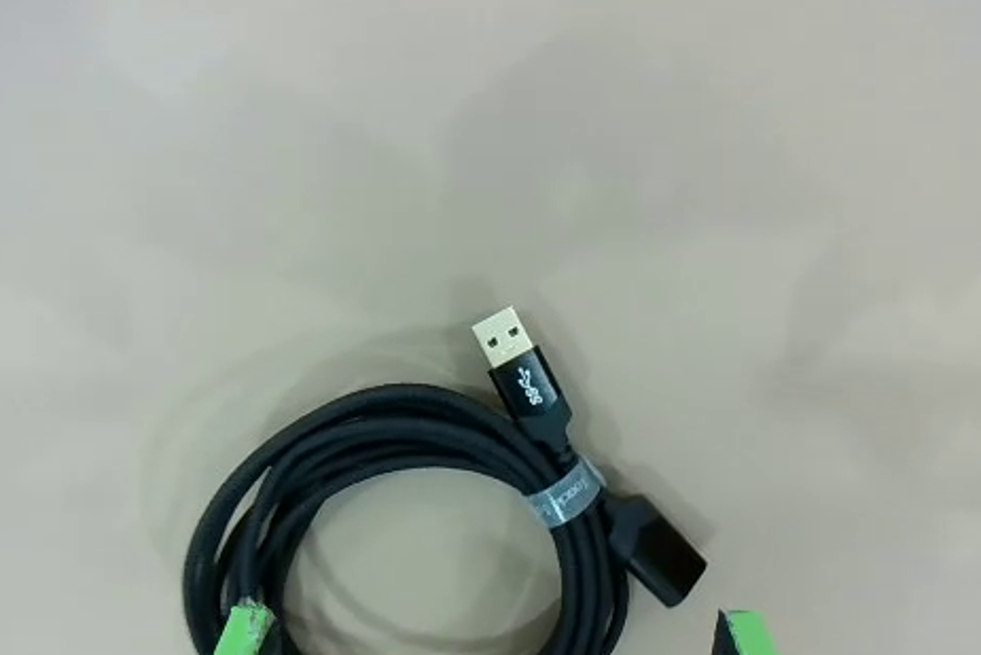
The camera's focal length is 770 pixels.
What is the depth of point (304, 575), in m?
0.232
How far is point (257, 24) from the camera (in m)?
0.184
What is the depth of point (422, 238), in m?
0.199
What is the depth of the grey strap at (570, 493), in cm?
19.8
